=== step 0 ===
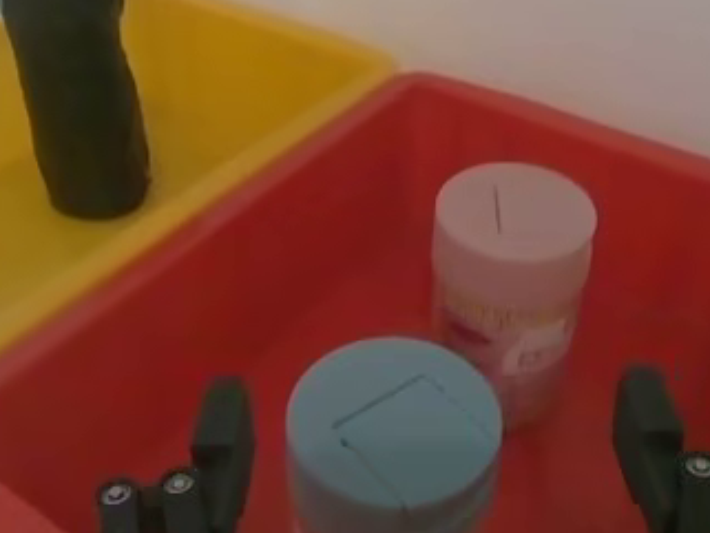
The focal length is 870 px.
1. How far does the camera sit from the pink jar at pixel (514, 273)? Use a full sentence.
The depth of the pink jar at pixel (514, 273) is 0.227 m.
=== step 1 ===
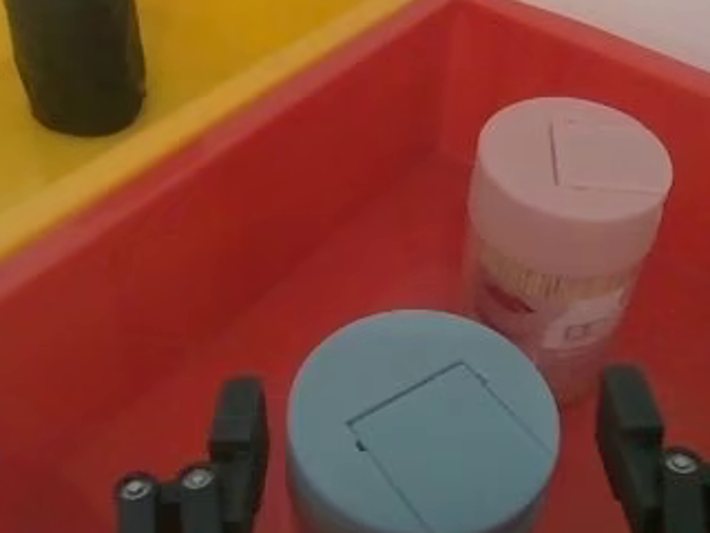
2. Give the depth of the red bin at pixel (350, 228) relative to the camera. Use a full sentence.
From where the picture was taken, the red bin at pixel (350, 228) is about 0.282 m away.
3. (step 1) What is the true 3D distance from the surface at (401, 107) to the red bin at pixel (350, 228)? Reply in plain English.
Straight-line distance, the surface at (401, 107) to the red bin at pixel (350, 228): 0.043 m.
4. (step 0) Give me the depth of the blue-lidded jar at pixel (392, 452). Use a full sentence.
The distance from the camera to the blue-lidded jar at pixel (392, 452) is 0.181 m.
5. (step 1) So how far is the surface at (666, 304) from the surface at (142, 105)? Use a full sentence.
The surface at (666, 304) and the surface at (142, 105) sit about 0.196 m from each other.
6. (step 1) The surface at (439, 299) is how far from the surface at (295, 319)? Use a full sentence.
The estimated distance from the surface at (439, 299) to the surface at (295, 319) is 0.043 m.
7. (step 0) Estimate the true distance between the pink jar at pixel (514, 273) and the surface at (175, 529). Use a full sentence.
The estimated distance from the surface at (175, 529) to the pink jar at pixel (514, 273) is 0.115 m.
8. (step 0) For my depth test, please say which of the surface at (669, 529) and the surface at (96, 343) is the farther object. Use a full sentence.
Of the two, the surface at (669, 529) and the surface at (96, 343), the farther is the surface at (96, 343).
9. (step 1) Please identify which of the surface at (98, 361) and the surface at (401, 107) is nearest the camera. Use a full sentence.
Between the surface at (401, 107) and the surface at (98, 361), the nearer to the camera turns out to be the surface at (98, 361).
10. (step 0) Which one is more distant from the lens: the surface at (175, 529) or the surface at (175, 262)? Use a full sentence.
Between the surface at (175, 262) and the surface at (175, 529), the one that lies farther from the camera is the surface at (175, 262).
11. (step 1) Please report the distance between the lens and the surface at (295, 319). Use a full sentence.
The distance between the camera and the surface at (295, 319) comes out to 0.259 m.
